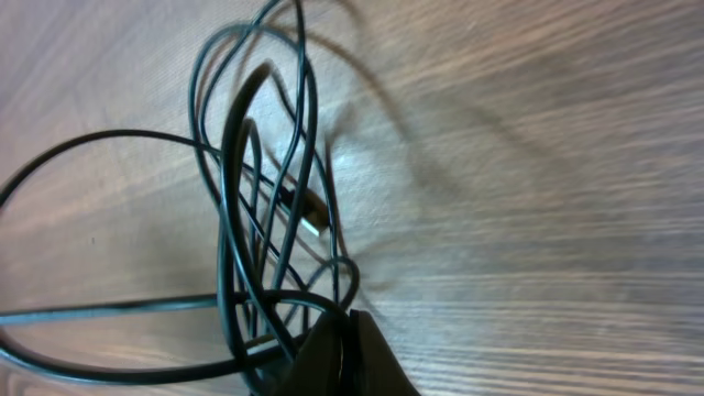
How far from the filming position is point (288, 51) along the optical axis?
0.186 m

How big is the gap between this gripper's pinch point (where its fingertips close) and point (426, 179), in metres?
0.088

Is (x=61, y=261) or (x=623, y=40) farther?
(x=61, y=261)

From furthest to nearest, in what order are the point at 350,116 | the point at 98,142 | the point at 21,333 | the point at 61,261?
the point at 21,333
the point at 61,261
the point at 98,142
the point at 350,116

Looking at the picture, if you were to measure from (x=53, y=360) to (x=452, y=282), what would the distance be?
1.745 ft

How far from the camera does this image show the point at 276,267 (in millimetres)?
207

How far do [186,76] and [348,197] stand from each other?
0.447 feet

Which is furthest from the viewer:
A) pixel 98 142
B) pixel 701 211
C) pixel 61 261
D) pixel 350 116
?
pixel 61 261

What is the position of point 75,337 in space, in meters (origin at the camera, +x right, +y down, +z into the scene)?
(-0.308, 0.158, 0.398)

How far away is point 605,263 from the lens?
0.440 ft

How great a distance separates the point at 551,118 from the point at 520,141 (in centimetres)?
1.3

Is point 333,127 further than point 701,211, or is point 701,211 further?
point 333,127

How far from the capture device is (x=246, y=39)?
0.650 feet

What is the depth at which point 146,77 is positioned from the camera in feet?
0.813

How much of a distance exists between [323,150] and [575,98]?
11.3 cm

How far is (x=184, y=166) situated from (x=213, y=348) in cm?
13.8

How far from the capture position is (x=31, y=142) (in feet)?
1.177

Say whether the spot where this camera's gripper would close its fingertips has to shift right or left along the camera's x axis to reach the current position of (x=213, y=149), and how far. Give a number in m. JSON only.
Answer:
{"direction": "left", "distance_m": 0.085}

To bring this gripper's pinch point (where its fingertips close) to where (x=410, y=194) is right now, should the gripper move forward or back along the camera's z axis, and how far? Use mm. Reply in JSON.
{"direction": "forward", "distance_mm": 73}

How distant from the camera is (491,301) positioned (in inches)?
6.23

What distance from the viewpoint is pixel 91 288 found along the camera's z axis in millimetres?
354

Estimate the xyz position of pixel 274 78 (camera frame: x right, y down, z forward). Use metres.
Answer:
(-0.040, -0.064, 0.194)

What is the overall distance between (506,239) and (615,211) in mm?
39

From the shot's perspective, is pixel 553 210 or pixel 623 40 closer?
pixel 623 40

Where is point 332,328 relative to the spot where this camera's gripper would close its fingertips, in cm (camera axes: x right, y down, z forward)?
(-0.3, -0.5, -1.5)

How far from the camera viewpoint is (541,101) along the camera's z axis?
134 millimetres

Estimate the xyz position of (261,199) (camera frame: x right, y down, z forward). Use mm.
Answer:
(-52, 2, 212)
